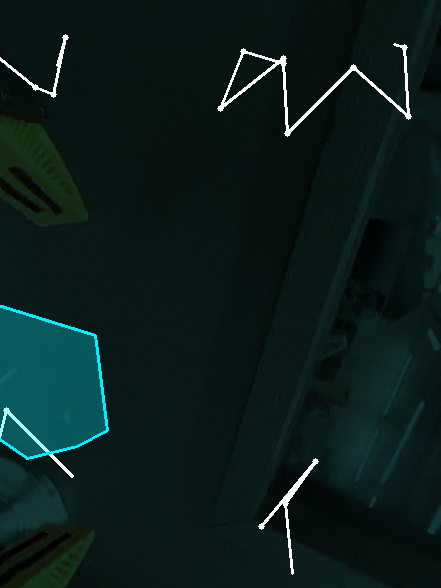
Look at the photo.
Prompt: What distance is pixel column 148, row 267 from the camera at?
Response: 20.6 cm.

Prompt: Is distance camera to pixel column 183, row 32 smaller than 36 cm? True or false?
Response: True.

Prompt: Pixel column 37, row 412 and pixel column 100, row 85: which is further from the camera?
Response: Pixel column 37, row 412.

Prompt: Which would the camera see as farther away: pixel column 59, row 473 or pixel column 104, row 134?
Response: Pixel column 59, row 473.

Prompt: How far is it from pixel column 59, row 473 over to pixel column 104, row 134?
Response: 21.1 cm.

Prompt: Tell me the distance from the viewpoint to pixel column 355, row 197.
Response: 16.5 cm.

